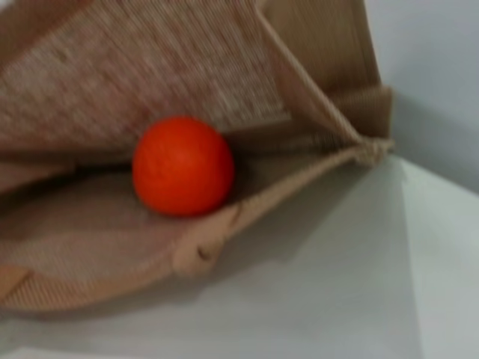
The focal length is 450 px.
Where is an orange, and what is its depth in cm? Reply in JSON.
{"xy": [183, 166], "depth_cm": 32.3}
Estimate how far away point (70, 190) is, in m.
0.389
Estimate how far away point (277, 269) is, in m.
0.310
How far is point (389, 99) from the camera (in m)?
0.317
